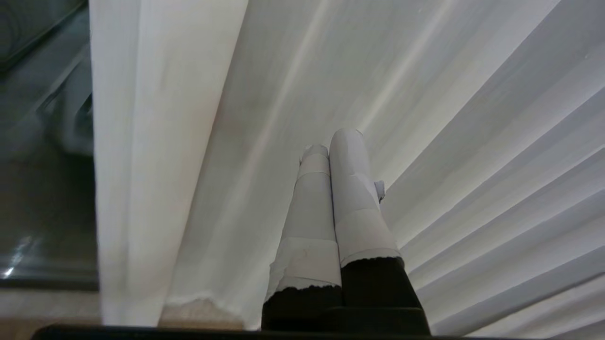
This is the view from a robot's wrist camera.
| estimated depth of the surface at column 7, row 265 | 96.5 centimeters. |
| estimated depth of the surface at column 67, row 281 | 100.6 centimeters. |
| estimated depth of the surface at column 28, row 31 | 152.8 centimeters. |
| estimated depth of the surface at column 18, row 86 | 147.3 centimeters. |
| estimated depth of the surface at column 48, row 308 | 96.3 centimeters. |
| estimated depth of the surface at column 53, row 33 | 172.9 centimeters. |
